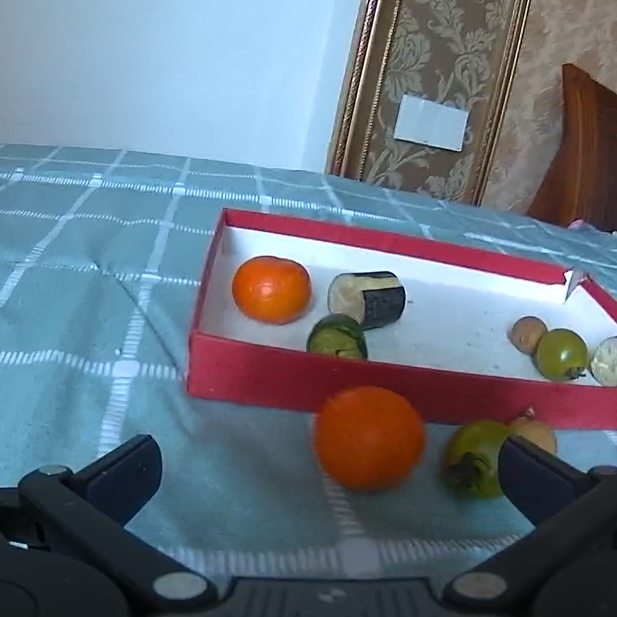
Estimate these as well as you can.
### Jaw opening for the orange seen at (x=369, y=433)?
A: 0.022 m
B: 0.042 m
B

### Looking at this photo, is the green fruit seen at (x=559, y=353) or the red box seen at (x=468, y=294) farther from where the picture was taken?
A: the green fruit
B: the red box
B

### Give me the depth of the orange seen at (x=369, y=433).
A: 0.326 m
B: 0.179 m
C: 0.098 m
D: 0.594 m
B

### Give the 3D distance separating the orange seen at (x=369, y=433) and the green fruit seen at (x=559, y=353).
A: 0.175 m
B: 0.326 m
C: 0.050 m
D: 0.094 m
A

